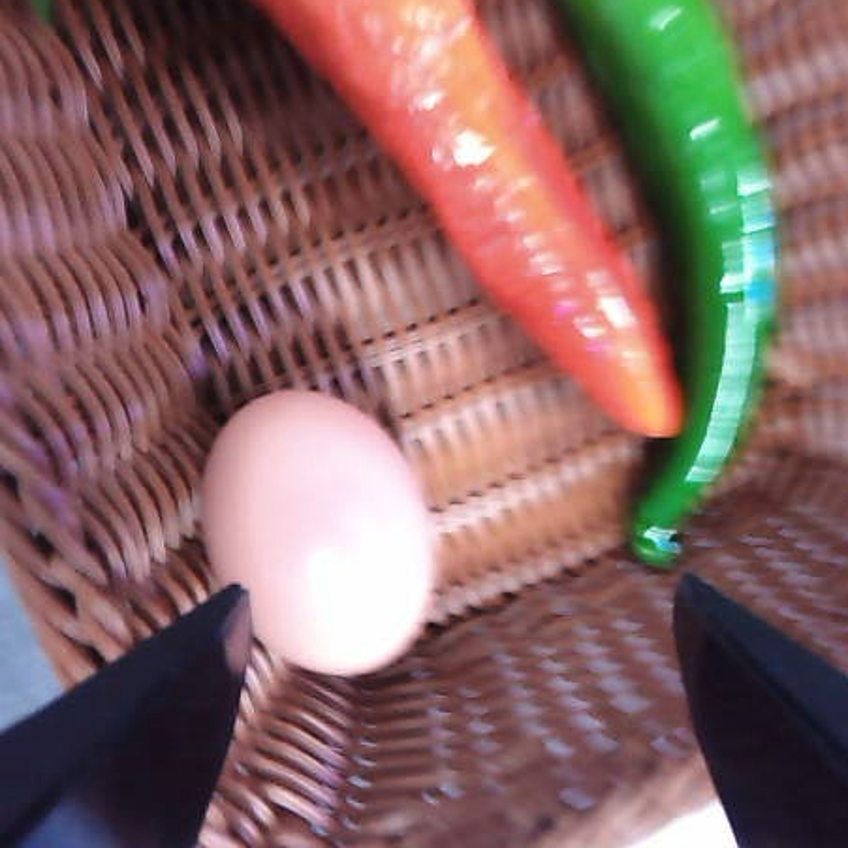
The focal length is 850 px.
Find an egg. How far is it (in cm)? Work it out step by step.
Pixel: (316, 529)
Edges: (235, 414), (405, 649)
Size in the image = √((405 − 235)² + (649 − 414)²) = 290 px
Real size ≈ 5.7 cm
Distance = focal length × real size ÷ size in the image = 850 × 5.7 ÷ 290 = 16.7 cm
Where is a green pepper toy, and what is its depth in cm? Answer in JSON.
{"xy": [706, 247], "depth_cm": 18.6}
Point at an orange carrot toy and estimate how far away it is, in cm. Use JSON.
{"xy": [489, 190], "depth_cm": 17.2}
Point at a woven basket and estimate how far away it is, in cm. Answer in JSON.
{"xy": [76, 284], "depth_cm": 16.2}
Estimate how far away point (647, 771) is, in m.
0.152
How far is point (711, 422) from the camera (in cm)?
19.4
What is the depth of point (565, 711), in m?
0.173
